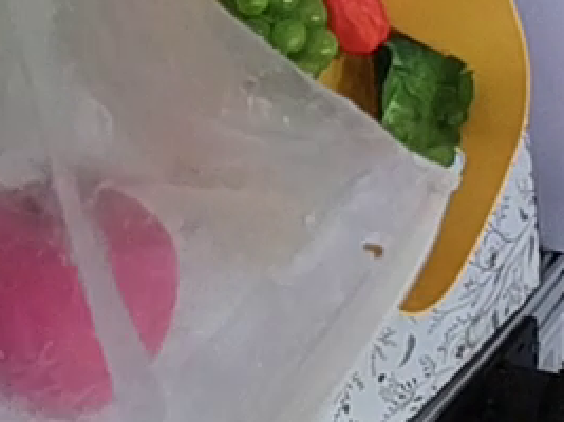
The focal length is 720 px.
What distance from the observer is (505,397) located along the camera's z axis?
0.648 metres

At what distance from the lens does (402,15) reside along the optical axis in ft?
1.474

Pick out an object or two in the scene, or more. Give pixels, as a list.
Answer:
- zipper strip [74, 237]

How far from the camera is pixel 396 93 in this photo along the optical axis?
441 millimetres

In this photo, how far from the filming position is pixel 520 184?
703 millimetres

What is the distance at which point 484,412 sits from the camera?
65.7cm

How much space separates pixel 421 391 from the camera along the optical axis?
59.0 centimetres

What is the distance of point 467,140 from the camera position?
436 millimetres

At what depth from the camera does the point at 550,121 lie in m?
0.761
